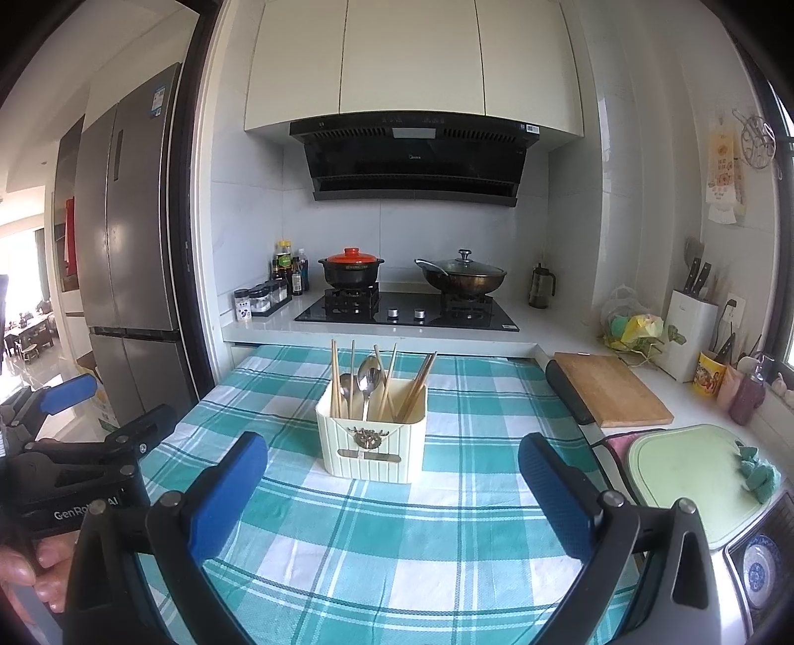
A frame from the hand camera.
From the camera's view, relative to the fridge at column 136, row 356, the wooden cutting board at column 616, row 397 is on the right.
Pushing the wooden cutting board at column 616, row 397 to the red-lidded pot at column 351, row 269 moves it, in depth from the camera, farther
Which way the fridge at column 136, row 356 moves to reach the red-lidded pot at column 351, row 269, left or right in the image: right.
